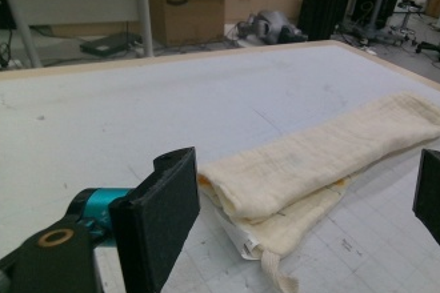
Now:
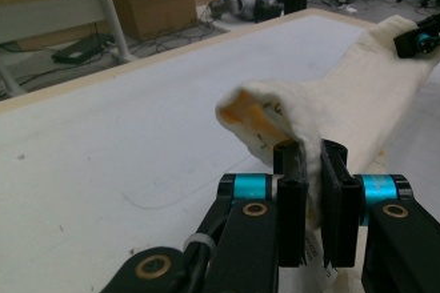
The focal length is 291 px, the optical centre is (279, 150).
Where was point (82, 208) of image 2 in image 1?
[88, 172]
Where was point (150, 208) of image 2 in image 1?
hidden
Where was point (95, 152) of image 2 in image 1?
[110, 126]
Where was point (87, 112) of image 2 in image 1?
[109, 91]
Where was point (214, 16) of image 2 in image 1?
[239, 36]
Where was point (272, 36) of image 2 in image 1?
[293, 56]
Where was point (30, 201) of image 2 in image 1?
[41, 157]
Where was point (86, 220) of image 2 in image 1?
[89, 183]
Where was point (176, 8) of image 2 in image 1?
[206, 22]
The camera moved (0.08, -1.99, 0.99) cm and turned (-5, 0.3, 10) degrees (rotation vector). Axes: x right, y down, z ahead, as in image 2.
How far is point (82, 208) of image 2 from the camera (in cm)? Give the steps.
In image 1: (88, 172)
Lens distortion: small
With the camera's turn undone = (88, 172) rotated by (5, -0.3, -10) degrees = (92, 180)
Shift in y = 180 - 208 = -28 px
Pixels from centre = 180 - 150 = 30 px
Depth = (focal length * move down - pixels from centre * move ahead) / shift = (291 * (-1.99) - 30 * 0.99) / (-28) = (-579.09 - 29.7) / (-28) = -608.79 / (-28) = 21.7 cm
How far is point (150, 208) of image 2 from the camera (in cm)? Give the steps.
In image 1: hidden, so can't triangulate
Depth by eye: about 21.1 cm
